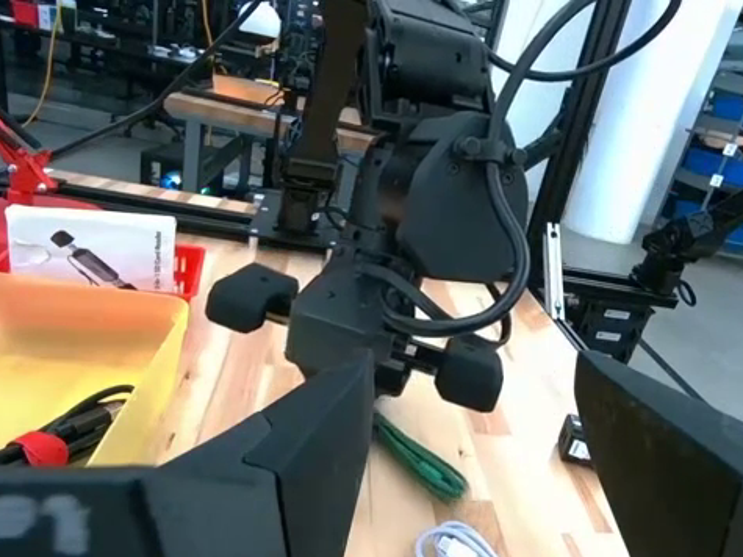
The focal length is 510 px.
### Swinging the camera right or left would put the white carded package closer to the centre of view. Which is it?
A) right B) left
B)

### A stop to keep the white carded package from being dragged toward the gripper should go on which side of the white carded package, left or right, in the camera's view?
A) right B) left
A)

